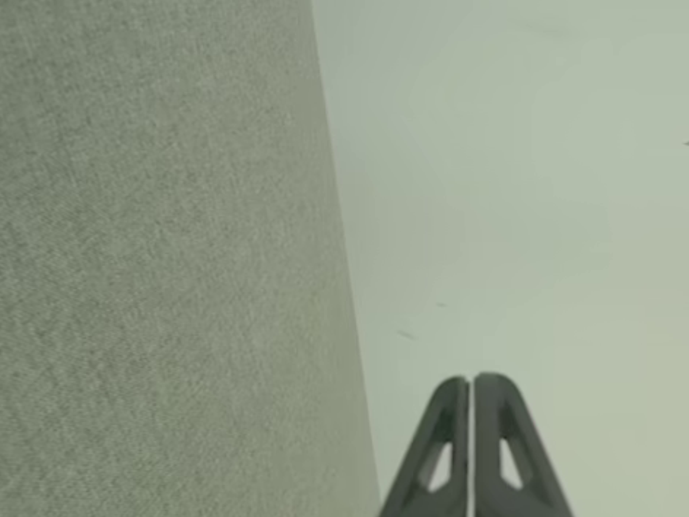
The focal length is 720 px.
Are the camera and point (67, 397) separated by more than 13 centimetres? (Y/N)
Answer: Y
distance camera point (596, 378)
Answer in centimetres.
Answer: 63.0 centimetres
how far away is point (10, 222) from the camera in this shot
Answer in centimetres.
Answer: 20.6 centimetres
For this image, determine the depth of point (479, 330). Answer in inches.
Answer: 25.4 inches
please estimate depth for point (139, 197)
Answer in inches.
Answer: 10.5 inches
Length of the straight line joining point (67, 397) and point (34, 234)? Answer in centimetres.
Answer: 4.8 centimetres
